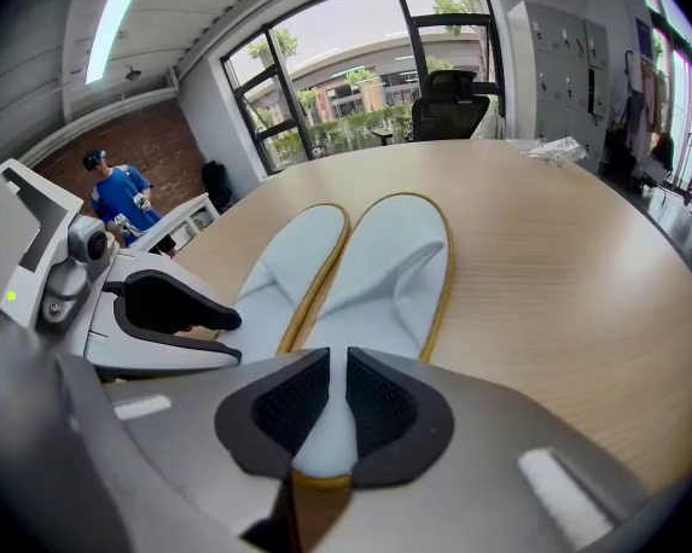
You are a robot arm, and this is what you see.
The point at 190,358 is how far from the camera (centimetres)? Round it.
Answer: 9
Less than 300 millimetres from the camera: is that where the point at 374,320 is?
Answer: Yep.
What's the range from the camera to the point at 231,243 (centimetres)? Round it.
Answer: 28
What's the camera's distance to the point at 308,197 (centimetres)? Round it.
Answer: 34
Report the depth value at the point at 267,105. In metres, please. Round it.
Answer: 1.80
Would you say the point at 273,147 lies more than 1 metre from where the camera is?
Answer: Yep.
